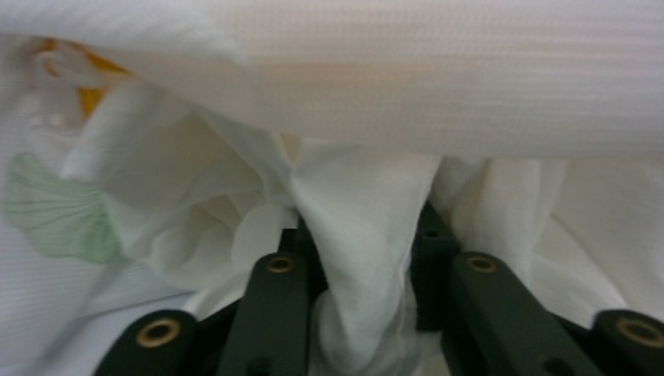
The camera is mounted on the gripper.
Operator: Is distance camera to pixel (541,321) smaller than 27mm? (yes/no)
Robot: No
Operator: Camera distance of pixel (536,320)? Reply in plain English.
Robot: Along the camera's viewing axis, pixel (536,320) is 61mm out.
